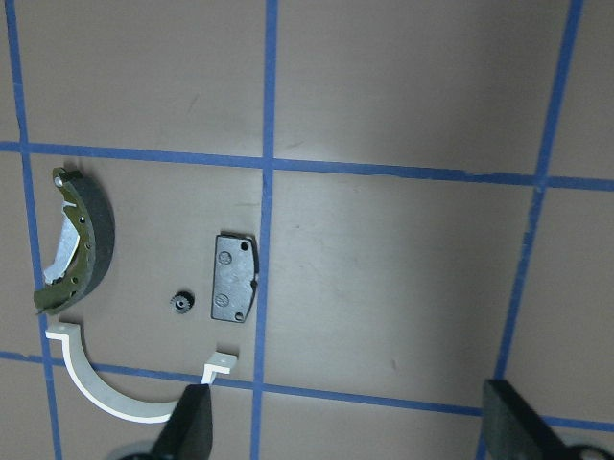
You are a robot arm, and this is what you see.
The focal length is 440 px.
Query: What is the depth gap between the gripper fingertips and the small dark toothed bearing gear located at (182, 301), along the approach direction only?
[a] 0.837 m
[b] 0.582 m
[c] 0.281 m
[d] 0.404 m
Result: [c] 0.281 m
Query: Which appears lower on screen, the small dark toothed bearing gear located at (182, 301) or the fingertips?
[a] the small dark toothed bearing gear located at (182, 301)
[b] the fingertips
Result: [b] the fingertips
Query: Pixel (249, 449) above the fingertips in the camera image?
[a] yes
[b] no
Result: [b] no
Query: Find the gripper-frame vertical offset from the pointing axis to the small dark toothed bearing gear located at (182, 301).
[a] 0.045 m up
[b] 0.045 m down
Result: [b] 0.045 m down
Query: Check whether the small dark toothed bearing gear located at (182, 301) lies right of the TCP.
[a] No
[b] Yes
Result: [a] No
